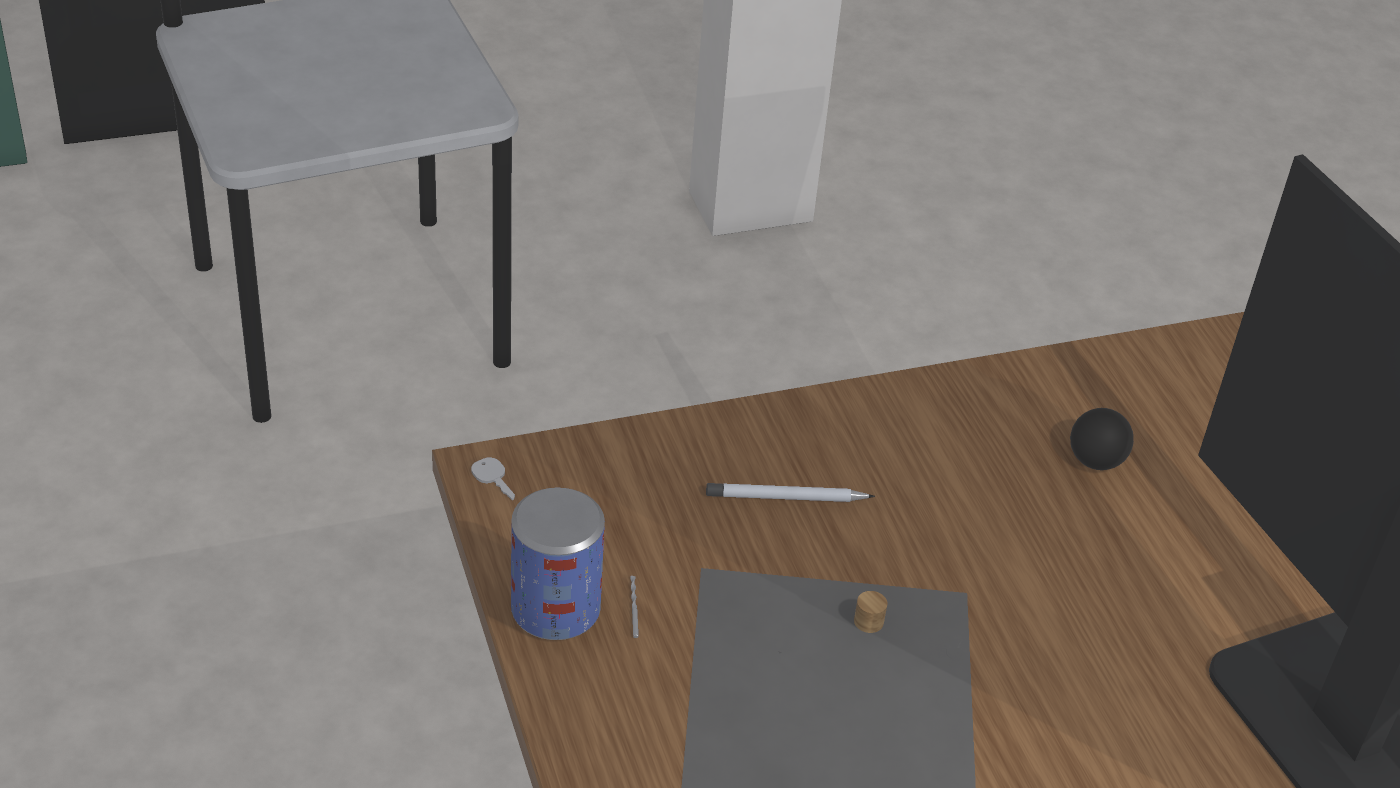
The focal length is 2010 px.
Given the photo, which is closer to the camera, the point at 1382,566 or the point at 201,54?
the point at 1382,566

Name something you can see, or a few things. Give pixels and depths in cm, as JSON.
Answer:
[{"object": "marker", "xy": [784, 492], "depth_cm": 177.9}, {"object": "cylinder", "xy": [870, 611], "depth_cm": 166.1}]

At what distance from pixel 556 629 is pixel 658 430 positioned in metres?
0.272

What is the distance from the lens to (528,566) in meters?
1.594

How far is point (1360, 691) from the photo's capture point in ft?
5.147

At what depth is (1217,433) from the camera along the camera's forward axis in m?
1.712

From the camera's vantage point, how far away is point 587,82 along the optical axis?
3748 millimetres

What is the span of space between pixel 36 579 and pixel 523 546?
1412 millimetres

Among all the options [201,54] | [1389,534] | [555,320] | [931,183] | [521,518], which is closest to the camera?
[1389,534]

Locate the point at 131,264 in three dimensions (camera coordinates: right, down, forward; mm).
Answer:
(-924, -210, 3270)

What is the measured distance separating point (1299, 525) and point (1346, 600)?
0.072 m

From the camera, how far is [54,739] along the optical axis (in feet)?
8.409

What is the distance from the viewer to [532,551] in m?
1.580

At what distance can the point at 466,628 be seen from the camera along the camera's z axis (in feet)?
9.006

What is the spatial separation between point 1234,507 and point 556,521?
25.04 inches

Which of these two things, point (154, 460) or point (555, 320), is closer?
point (154, 460)

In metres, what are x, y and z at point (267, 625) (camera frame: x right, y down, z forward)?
(-0.586, 0.313, 2.726)

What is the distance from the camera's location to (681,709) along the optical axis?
5.261ft
